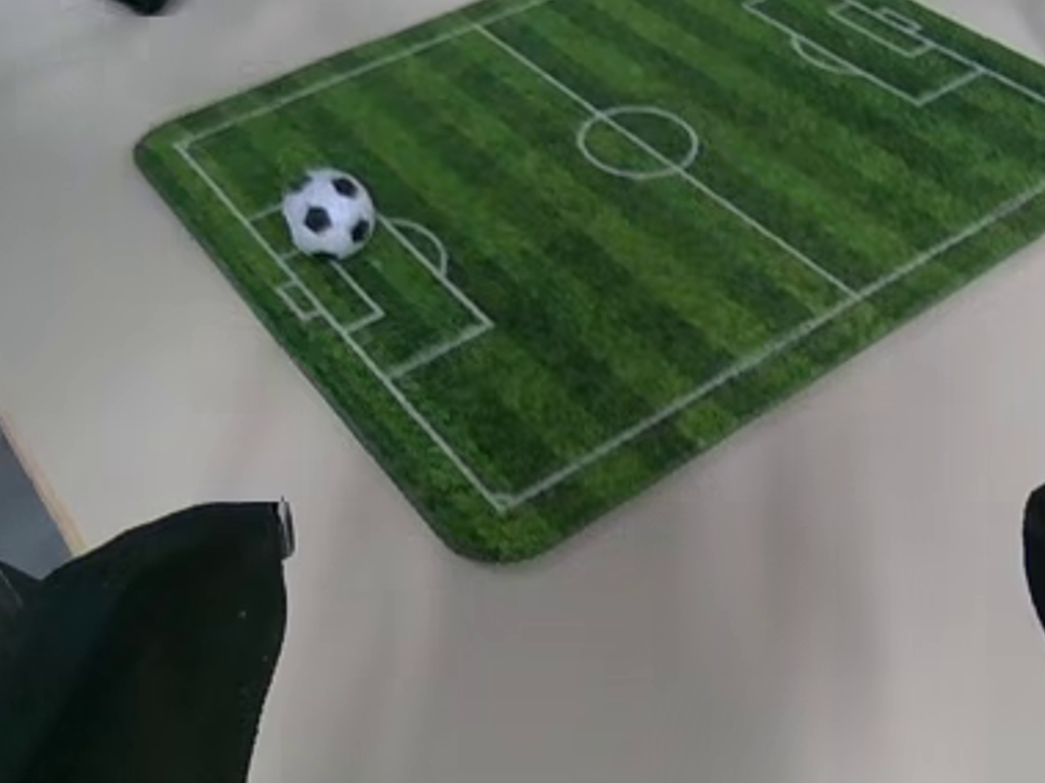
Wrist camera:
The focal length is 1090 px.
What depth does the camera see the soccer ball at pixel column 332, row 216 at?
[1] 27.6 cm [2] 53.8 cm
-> 1
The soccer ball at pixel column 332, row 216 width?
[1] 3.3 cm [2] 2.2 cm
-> 2
